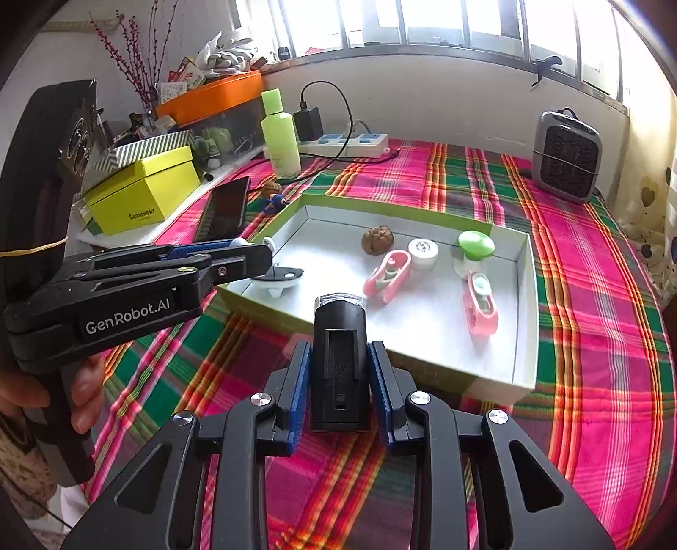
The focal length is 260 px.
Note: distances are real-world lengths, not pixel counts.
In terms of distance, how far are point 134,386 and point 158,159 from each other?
39.6 cm

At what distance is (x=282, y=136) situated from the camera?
0.351 metres

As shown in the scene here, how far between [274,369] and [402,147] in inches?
17.73

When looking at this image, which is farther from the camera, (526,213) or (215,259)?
(526,213)

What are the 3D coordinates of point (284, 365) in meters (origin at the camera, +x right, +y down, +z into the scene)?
(-0.038, 0.060, 0.182)

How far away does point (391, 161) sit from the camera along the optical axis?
39.6 cm

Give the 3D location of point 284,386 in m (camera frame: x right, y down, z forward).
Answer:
(-0.018, 0.035, 0.084)

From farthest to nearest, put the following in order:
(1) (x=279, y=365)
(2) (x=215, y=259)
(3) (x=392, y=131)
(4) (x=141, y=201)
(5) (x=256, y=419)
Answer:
(3) (x=392, y=131), (4) (x=141, y=201), (1) (x=279, y=365), (2) (x=215, y=259), (5) (x=256, y=419)

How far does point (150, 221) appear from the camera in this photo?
0.406 meters

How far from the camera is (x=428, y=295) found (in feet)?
0.666

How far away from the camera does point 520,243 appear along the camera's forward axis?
0.635 ft

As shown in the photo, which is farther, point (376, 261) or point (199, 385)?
point (376, 261)

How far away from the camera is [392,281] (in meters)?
0.196

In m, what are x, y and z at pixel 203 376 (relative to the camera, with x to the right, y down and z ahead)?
(-0.108, 0.075, 0.184)

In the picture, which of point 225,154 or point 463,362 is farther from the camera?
point 225,154

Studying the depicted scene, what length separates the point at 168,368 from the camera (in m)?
0.192

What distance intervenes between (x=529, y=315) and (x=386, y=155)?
371 millimetres

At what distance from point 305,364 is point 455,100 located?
60.3cm

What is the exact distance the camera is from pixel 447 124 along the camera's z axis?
18.48 inches

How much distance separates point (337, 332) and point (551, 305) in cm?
19.8

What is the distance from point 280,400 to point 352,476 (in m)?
0.094

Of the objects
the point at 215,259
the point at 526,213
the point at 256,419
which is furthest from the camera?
the point at 526,213

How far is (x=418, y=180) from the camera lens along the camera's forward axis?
33.9 centimetres
